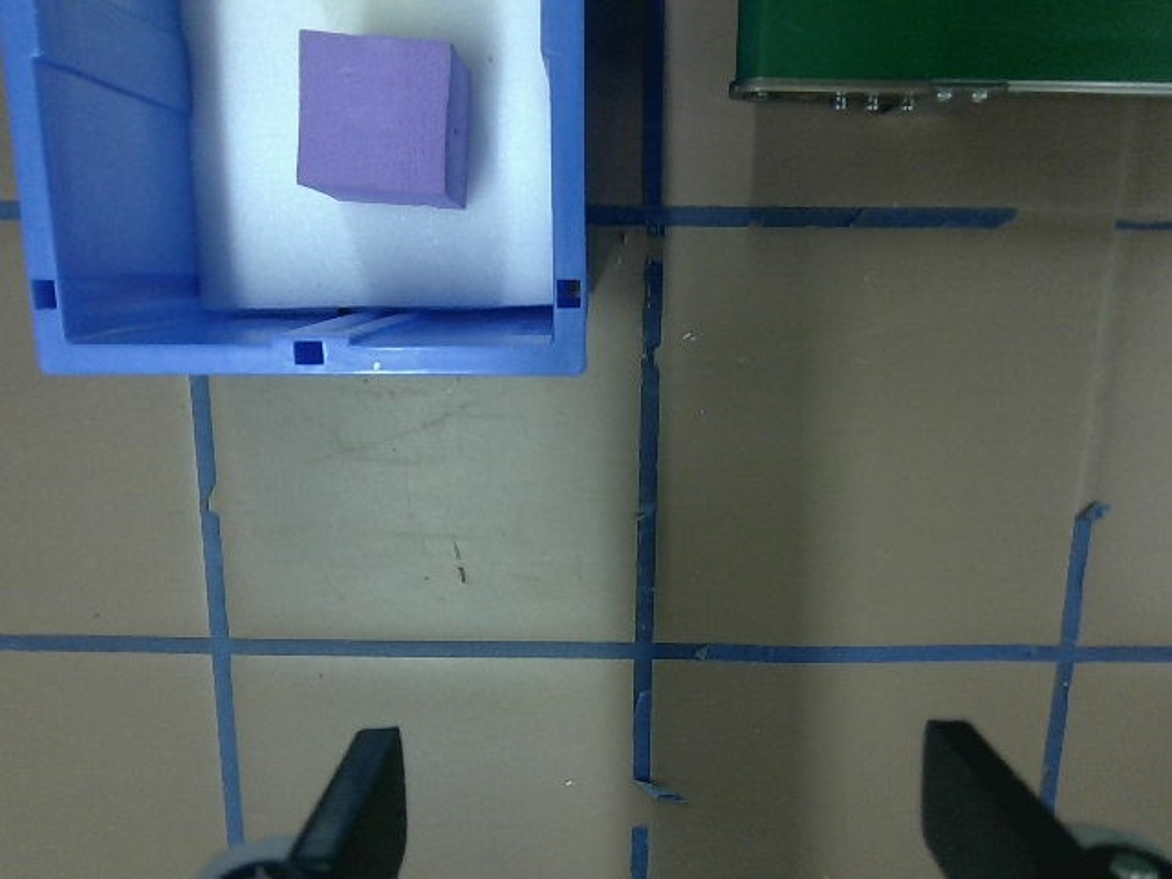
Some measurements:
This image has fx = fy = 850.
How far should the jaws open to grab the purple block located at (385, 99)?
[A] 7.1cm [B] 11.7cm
A
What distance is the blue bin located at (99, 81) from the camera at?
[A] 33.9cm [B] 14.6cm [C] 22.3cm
A
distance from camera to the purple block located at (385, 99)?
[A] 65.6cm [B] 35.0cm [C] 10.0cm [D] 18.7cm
B
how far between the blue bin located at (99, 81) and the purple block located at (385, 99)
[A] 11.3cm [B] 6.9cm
A
